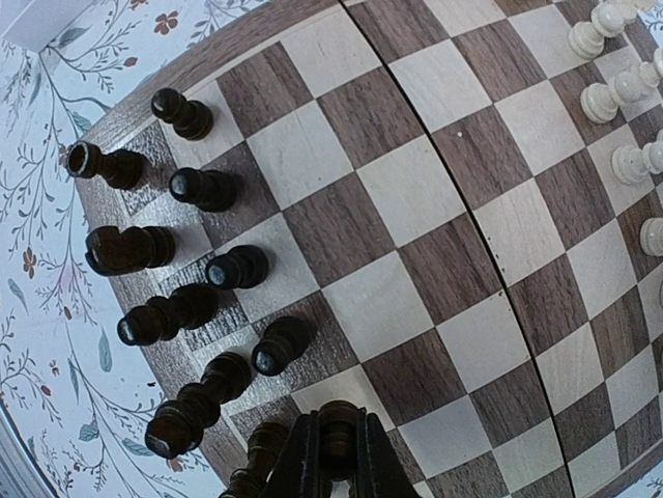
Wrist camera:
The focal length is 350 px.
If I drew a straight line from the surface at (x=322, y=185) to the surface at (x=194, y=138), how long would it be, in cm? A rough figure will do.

5 cm.

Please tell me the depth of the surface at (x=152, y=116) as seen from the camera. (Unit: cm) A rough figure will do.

13 cm.

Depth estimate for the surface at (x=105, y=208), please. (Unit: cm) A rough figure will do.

13 cm.

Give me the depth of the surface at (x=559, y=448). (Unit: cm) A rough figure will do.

11 cm.

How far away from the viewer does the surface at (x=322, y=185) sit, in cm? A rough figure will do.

12 cm.

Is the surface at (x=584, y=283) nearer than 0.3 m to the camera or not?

Yes.

